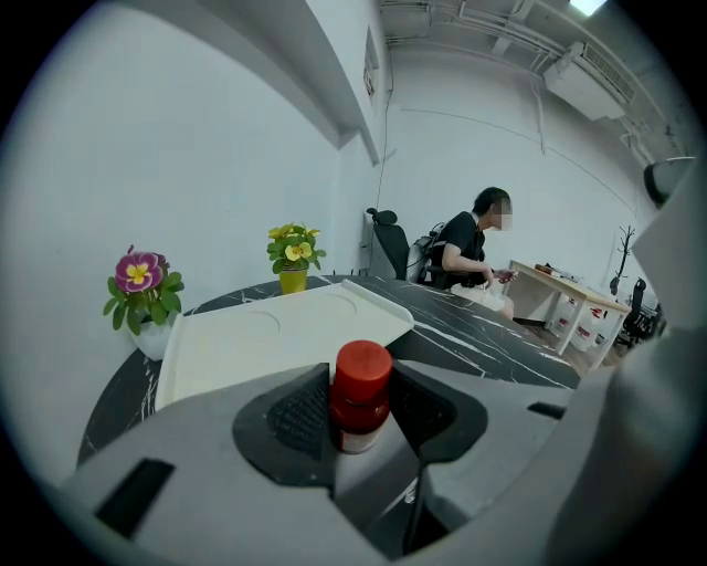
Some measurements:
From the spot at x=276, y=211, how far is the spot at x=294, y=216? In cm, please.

11.0 centimetres

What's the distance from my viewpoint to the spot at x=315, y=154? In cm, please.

64.4 centimetres

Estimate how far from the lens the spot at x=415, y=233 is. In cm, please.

165.2 centimetres

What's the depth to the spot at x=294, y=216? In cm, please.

61.1 centimetres

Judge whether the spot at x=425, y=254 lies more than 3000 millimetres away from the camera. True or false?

false

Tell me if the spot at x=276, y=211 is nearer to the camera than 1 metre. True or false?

true

